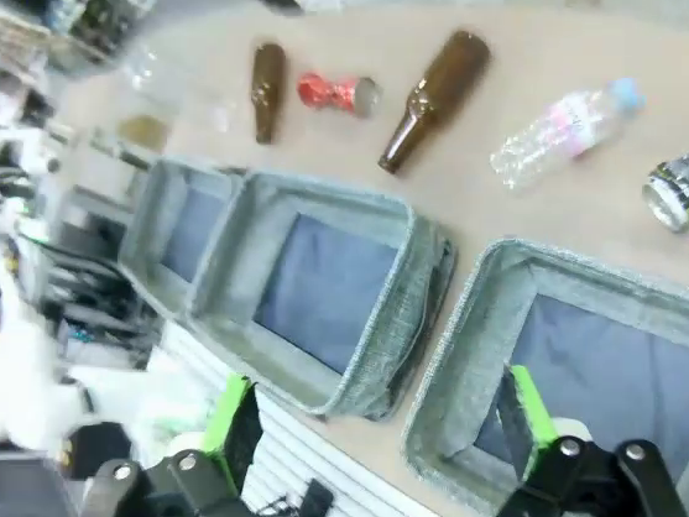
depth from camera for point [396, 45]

599 millimeters

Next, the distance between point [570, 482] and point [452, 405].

350 millimeters

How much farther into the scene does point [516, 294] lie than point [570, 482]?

327 millimeters

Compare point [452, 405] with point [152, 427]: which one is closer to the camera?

point [452, 405]

